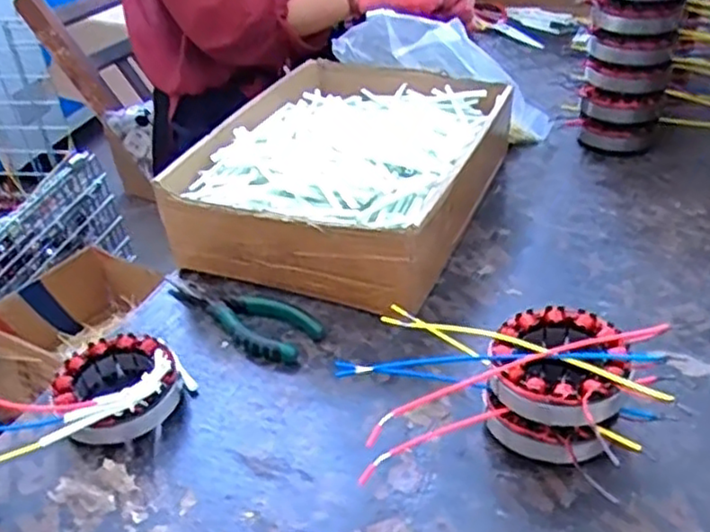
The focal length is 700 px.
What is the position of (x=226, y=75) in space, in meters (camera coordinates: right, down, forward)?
(-0.185, -0.275, 1.009)

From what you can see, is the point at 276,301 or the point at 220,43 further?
the point at 220,43

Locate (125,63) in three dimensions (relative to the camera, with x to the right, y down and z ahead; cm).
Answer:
(-39.3, -34.7, 119.7)

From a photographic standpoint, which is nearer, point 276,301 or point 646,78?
point 276,301

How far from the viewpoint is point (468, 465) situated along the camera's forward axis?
448mm

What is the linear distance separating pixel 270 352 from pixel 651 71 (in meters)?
0.505

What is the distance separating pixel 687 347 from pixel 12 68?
119.4 cm

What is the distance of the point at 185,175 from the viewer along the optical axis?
0.625 metres

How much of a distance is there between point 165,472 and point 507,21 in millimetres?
926

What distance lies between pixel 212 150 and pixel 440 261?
0.768 ft

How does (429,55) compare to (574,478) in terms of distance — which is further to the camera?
(429,55)

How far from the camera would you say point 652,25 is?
700mm

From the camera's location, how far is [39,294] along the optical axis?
1115 millimetres

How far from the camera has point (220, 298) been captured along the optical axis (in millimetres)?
588

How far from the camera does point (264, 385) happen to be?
516mm

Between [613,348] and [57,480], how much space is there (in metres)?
0.369

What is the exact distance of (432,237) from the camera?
56.1 centimetres

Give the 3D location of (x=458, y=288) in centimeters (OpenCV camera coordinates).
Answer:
(8.9, 2.0, 59.9)

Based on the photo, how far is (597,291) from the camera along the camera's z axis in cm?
58.8

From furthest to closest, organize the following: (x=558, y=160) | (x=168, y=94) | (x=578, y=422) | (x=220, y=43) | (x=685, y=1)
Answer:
1. (x=168, y=94)
2. (x=220, y=43)
3. (x=558, y=160)
4. (x=685, y=1)
5. (x=578, y=422)

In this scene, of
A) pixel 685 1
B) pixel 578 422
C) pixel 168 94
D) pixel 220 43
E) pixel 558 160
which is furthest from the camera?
pixel 168 94

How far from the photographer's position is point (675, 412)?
1.538ft

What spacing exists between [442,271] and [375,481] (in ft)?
0.767
